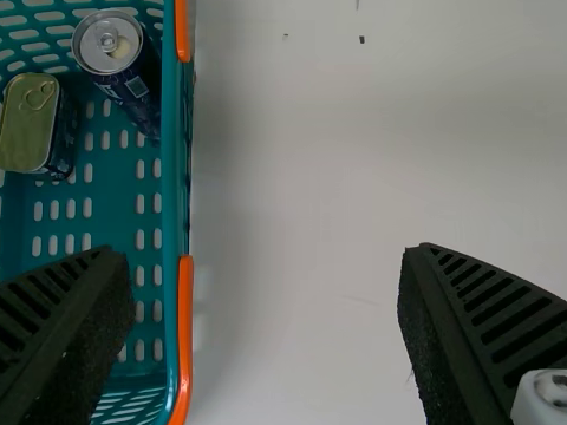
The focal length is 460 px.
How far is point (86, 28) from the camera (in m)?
0.344
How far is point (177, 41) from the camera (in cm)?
28.4
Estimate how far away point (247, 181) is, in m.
0.333
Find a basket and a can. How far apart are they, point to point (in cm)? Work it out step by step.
Basket: at (4, 4), depth ≈ 38.8 cm
Can: at (111, 46), depth ≈ 34.1 cm
Gap across the image ≈ 12.3 cm
Depth gap = 38.8 − 34.1 = 4.7 cm
Total distance = √(gap across the image² + depth gap²) = √(12.3² + 4.7²) = 13.2 cm
